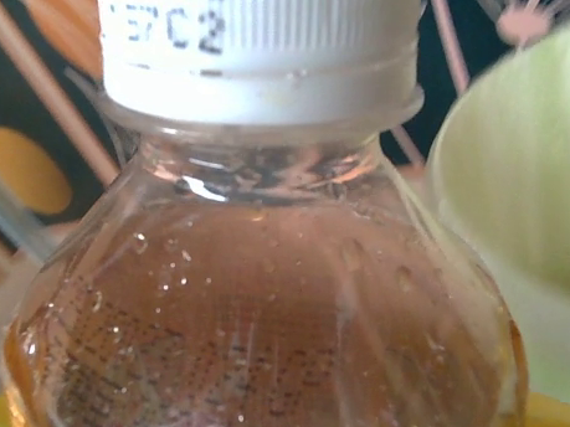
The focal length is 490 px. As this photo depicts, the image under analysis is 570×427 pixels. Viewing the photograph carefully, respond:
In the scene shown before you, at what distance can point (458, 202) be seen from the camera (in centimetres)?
24.4

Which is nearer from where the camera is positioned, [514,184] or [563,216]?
[514,184]

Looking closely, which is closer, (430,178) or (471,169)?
(430,178)

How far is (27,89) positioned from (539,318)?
0.688 metres

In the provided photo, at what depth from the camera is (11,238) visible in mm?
854

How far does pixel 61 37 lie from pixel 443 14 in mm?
440

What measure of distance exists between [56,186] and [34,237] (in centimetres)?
15.0

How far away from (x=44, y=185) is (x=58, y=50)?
27.9 centimetres

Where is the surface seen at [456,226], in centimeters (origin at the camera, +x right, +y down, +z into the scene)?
(7.9, 0.6, 23.4)

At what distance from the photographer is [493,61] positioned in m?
0.485

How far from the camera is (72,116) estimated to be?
26.35 inches

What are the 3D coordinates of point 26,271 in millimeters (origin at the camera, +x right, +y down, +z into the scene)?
(-482, 108, 874)

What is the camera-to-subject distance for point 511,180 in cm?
34.1

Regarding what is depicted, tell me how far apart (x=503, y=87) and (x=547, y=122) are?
0.155 ft

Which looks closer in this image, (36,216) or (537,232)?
(537,232)

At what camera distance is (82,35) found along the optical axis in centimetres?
57.4

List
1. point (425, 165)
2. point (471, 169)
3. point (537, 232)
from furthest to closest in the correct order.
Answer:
point (425, 165) → point (537, 232) → point (471, 169)

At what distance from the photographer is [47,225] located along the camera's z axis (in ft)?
2.851

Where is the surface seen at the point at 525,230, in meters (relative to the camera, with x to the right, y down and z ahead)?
(0.168, 0.012, 0.358)

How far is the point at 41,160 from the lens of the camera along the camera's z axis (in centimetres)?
75.2

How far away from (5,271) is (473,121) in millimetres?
827

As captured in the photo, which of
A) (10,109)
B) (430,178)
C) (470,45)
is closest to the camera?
(430,178)

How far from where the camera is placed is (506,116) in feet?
1.068
